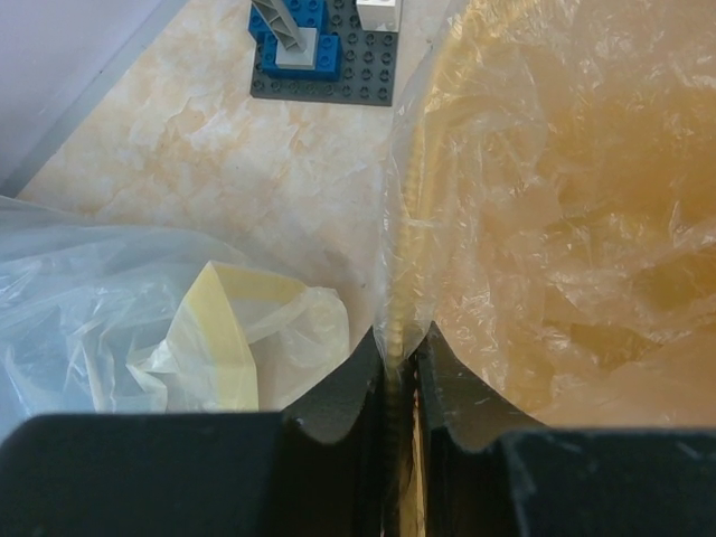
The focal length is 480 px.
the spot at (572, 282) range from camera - 23.4 centimetres
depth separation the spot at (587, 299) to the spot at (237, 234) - 20.8 centimetres
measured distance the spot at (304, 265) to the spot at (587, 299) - 25.5 centimetres
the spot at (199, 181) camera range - 45.4 centimetres
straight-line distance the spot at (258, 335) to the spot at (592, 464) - 31.1 centimetres
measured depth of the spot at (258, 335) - 32.9 centimetres
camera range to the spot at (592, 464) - 3.1 centimetres
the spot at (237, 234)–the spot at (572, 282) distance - 30.2 centimetres
